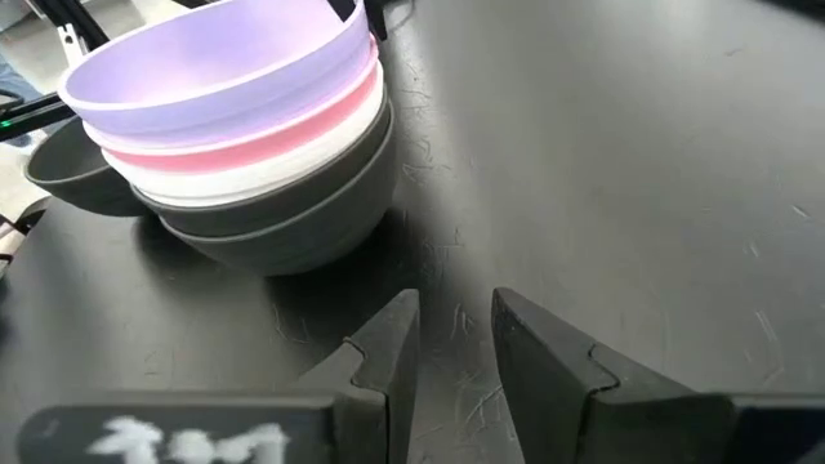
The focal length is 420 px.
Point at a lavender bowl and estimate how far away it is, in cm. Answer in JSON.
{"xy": [213, 75], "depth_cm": 25.6}
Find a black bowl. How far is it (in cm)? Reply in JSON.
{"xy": [79, 184], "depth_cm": 28.9}
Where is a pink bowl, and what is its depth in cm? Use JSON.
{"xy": [233, 154], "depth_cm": 16.9}
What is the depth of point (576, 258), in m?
0.23
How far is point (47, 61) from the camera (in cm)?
295.5
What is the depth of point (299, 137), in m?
0.18
